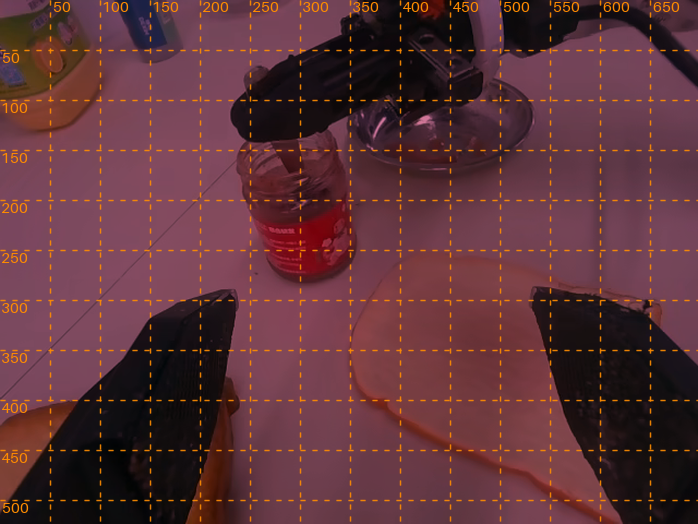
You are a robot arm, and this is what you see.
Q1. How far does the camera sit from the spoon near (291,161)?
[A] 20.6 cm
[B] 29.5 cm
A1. A

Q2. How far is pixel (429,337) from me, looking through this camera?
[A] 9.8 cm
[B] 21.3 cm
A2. B

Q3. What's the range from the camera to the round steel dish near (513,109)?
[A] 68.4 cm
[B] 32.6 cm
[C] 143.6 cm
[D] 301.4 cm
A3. B

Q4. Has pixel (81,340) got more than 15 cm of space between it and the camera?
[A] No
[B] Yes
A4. B

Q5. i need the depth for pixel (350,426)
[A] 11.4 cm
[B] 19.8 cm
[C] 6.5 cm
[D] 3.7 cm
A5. B

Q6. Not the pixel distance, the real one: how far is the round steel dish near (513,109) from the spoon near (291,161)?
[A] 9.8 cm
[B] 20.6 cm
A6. B

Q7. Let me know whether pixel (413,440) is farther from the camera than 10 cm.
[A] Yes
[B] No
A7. A

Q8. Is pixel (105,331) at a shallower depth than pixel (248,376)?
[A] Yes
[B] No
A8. B

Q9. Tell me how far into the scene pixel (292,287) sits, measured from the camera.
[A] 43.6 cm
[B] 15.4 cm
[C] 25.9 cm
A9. C

